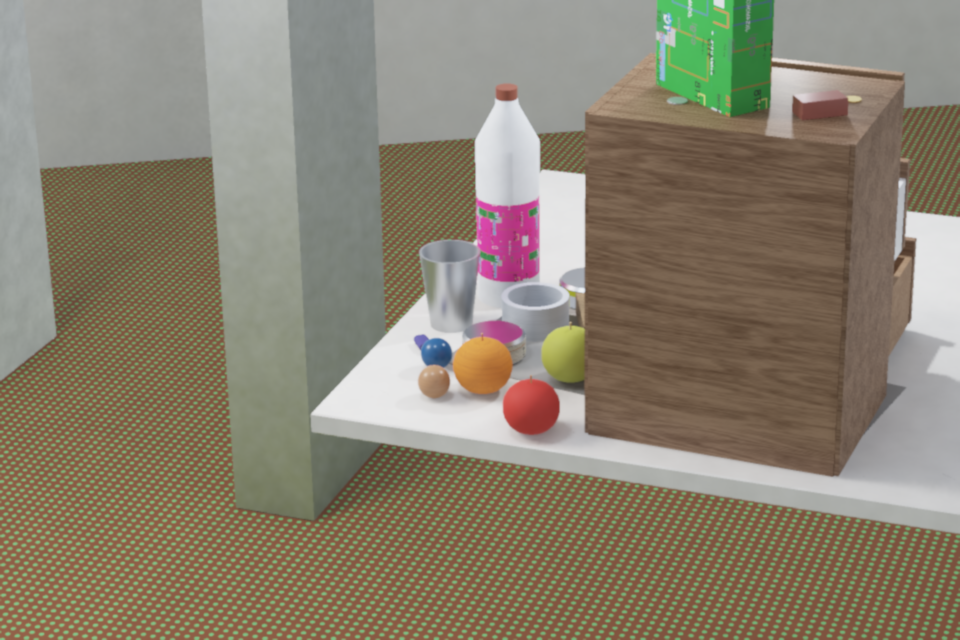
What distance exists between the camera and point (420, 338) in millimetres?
3211

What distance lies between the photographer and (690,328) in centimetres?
285.3

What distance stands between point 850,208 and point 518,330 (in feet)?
1.991

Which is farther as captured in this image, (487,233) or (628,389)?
(487,233)

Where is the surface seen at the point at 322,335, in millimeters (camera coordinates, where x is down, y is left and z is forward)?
(29, 294, 4434)

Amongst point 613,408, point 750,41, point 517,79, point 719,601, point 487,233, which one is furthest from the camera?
point 517,79

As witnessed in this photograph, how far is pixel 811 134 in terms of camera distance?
2717 millimetres

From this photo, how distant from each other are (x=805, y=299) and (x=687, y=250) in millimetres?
151

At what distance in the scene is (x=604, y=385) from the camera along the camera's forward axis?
2932 millimetres

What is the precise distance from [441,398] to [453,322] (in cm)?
20.1

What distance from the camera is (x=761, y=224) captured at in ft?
9.064

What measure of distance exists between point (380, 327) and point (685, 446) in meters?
1.852

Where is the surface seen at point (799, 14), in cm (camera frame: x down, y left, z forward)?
(-82.9, -86.7, 643.9)

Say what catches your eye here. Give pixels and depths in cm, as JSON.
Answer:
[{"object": "block", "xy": [820, 105], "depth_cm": 275.8}]

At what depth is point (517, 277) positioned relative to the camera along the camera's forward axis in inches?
130.18

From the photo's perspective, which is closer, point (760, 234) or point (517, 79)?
point (760, 234)

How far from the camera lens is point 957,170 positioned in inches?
242.34

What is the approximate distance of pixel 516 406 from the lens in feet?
9.643
